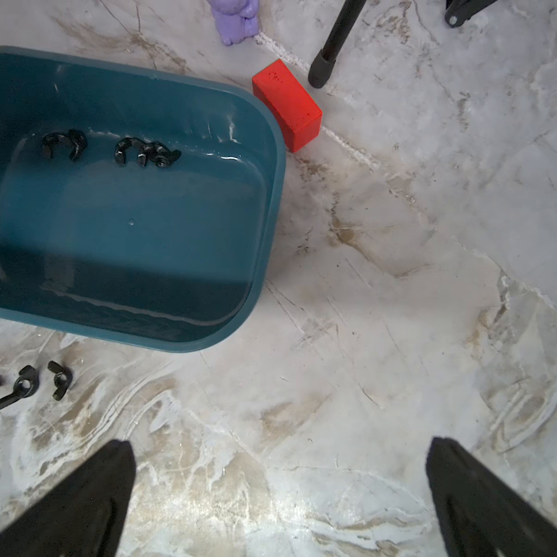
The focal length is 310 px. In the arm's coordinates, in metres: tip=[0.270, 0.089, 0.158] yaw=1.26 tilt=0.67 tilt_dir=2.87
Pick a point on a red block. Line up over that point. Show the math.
Red block: at (288, 103)
Going straight down, the gripper lands at: (290, 390)
Error right in the picture ≈ -0.003 m
Error up in the picture ≈ 0.204 m
Picture right, in the arm's axes = (cos(yaw), sin(yaw)) = (cos(1.26), sin(1.26)) = (0.306, 0.952)
Picture up, in the arm's axes = (-sin(yaw), cos(yaw)) = (-0.952, 0.306)
Move = error right × picture right + error up × picture up = -0.003 × (0.306, 0.952) + 0.204 × (-0.952, 0.306) = (-0.195, 0.060) m
New position = tip + move = (0.270, 0.089) + (-0.195, 0.060) = (0.075, 0.149) m
Distance to move = √((-0.195)² + 0.060²) = 0.204 m
Lined up to begin with (within 0.02 m)? 0.204 ≥ 0.02, so no
